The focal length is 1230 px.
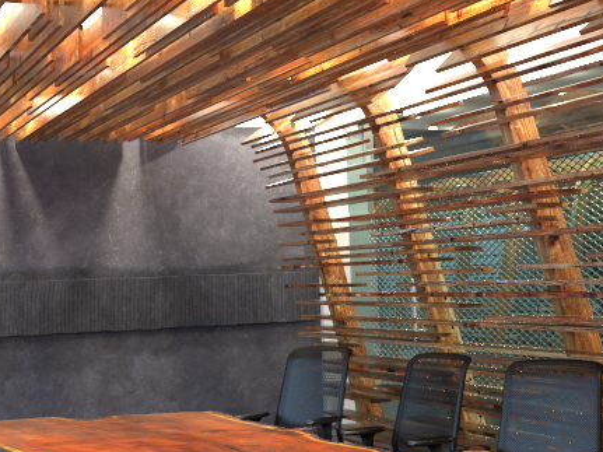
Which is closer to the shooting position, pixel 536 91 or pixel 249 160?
pixel 536 91

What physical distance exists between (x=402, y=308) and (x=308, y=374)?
2347 mm

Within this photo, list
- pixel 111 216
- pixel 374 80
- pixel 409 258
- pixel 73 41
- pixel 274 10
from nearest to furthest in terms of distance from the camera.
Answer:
1. pixel 274 10
2. pixel 73 41
3. pixel 374 80
4. pixel 409 258
5. pixel 111 216

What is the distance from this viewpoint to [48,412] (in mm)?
10959

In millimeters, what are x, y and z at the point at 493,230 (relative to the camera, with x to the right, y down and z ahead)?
(1454, 27, 9467)

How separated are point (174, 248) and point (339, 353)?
10.3ft

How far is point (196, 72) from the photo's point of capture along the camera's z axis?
24.0 ft

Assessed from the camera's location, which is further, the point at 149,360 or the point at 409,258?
the point at 149,360

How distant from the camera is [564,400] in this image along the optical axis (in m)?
6.64

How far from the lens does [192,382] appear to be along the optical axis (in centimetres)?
1143

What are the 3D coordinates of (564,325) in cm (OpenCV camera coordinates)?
(146, 54, 700)

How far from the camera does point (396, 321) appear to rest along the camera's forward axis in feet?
28.8

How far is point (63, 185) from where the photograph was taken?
36.3ft

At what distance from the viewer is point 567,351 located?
7.03 metres

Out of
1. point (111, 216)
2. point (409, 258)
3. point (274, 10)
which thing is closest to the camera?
point (274, 10)

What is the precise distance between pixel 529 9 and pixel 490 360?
2477 mm

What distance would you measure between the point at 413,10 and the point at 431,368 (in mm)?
2557

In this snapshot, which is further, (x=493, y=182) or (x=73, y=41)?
(x=493, y=182)

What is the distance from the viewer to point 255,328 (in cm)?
1167

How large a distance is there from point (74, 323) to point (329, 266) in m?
2.68

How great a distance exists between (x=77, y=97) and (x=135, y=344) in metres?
3.38

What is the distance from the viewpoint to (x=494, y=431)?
316 inches

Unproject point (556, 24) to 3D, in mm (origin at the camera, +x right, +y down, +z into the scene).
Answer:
(1259, -979, 5971)
